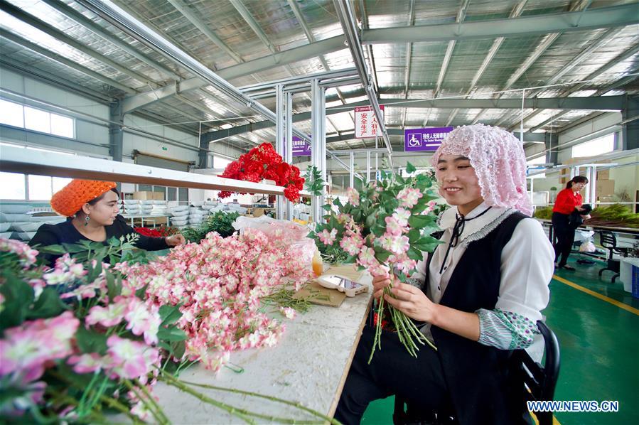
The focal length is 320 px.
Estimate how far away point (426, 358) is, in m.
0.938
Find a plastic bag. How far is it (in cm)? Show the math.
Pixel: (283, 231)
Endpoints: (238, 217), (315, 249)
Size in the image = sqrt((315 - 238)^2 + (249 - 217)^2) = 83 px
True size ≈ 35.7 cm
Distance from the camera = focal length * true size / size in the image = 320 * 35.7 / 83 = 137.6 cm
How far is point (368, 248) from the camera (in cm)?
80.8
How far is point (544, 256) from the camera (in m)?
0.870
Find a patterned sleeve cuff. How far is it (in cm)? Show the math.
Pixel: (505, 329)
Endpoints: (479, 323), (538, 334)
Size in the image = sqrt((538 - 479)^2 + (334 - 323)^2) = 60 px
True size ≈ 16.1 cm
Distance from the camera = focal length * true size / size in the image = 320 * 16.1 / 60 = 85.9 cm
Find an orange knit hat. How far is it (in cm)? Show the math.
Pixel: (78, 195)
Endpoints: (52, 207), (111, 181)
Size in the image = sqrt((111 - 52)^2 + (207 - 181)^2) = 64 px
True size ≈ 26.6 cm
Distance from the camera = focal length * true size / size in the image = 320 * 26.6 / 64 = 133.0 cm
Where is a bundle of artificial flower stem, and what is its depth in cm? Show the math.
Pixel: (401, 328)
Endpoints: (377, 300), (417, 350)
Size in the image = sqrt((417 - 377)^2 + (350 - 300)^2) = 64 px
True size ≈ 19.0 cm
Distance from the camera = focal length * true size / size in the image = 320 * 19.0 / 64 = 95.0 cm
